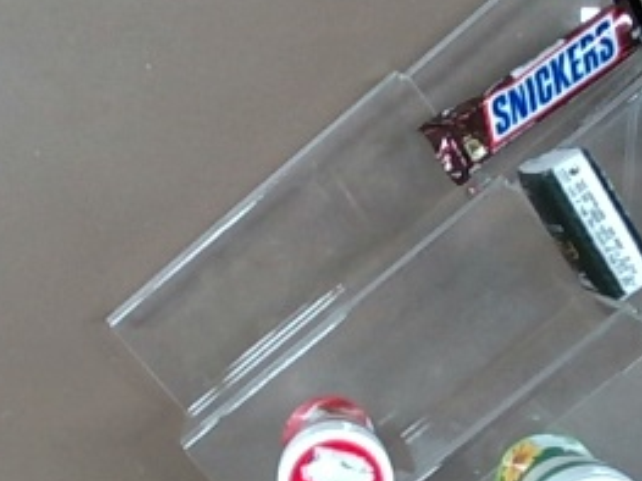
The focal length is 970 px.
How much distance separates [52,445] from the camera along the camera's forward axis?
595 mm

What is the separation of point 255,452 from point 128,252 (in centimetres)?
14.4

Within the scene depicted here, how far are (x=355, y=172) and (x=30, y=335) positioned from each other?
0.223m

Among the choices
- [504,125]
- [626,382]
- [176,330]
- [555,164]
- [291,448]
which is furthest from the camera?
[176,330]

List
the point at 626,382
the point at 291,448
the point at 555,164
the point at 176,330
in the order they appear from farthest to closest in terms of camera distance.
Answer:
the point at 176,330 > the point at 626,382 > the point at 555,164 > the point at 291,448

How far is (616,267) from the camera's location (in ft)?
1.444

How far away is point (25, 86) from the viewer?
0.580 meters

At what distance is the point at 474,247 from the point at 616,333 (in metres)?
0.099

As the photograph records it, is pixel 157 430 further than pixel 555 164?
Yes

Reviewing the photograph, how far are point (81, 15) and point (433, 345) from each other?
285mm

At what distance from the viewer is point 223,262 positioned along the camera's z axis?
1.938ft

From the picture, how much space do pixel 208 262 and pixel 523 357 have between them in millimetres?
204

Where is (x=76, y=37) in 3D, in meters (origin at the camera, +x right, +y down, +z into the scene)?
(-0.142, -0.116, 0.580)

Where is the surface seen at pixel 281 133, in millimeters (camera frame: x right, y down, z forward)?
(-23, -63, 589)

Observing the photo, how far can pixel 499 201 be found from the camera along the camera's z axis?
22.99 inches

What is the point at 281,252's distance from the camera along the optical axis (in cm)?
59.1

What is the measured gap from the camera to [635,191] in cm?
59.6

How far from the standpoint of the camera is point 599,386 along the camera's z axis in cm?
56.2

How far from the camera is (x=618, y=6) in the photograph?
0.519 meters

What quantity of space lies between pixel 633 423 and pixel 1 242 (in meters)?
0.386

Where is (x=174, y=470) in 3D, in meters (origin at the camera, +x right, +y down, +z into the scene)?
(-0.093, 0.145, 0.600)
